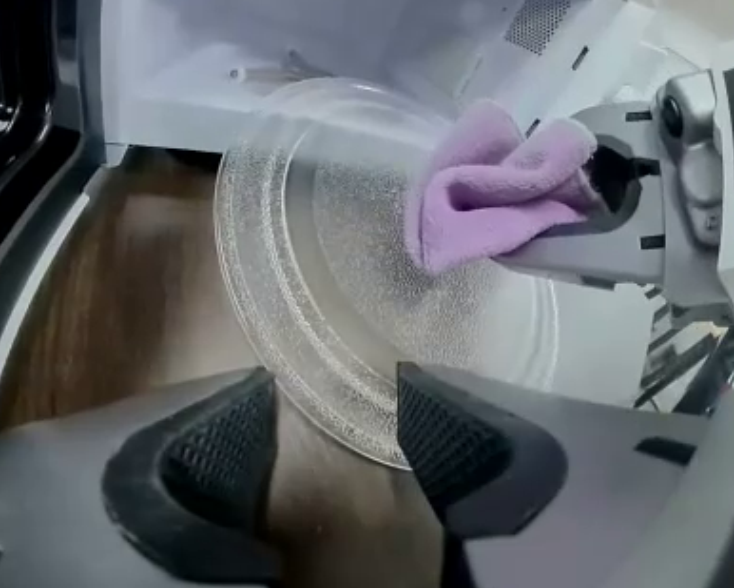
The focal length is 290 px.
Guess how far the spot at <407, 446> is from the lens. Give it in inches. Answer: It's about 4.1in away.
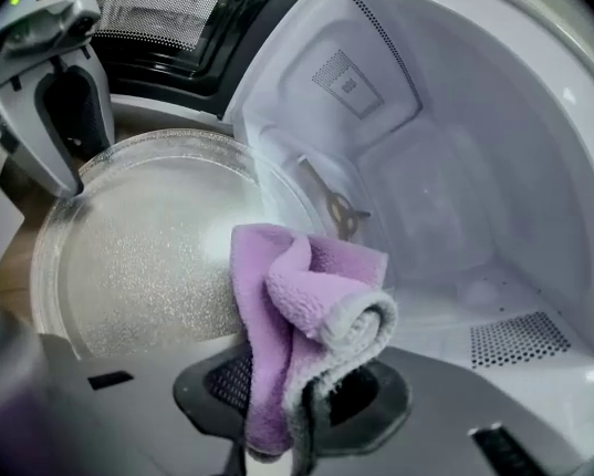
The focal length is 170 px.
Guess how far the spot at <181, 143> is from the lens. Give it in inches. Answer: It's about 4.9in away.
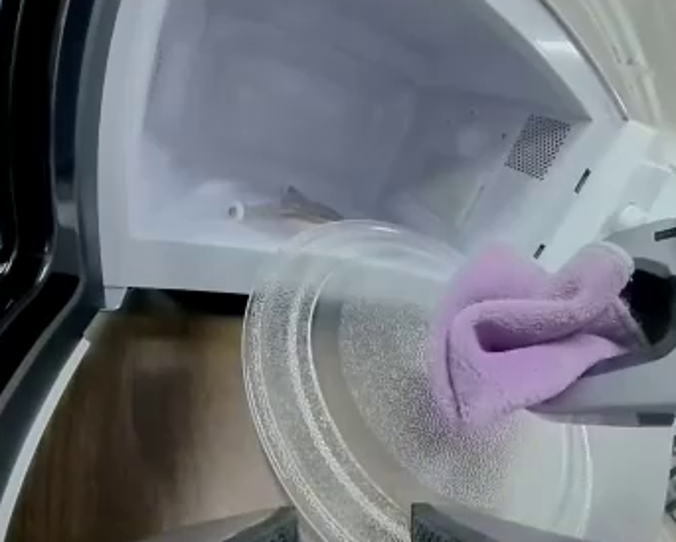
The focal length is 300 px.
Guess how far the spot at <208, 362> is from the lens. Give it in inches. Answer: It's about 5.7in away.
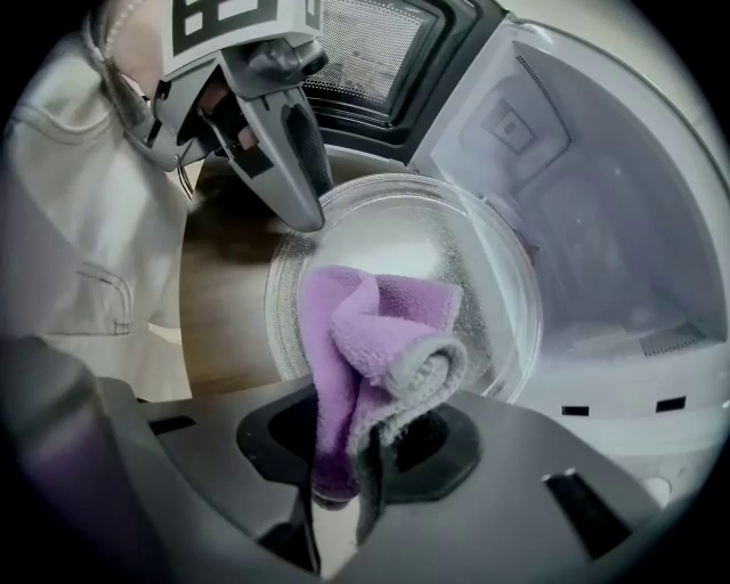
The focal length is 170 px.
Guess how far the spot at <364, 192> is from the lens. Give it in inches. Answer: It's about 6.2in away.
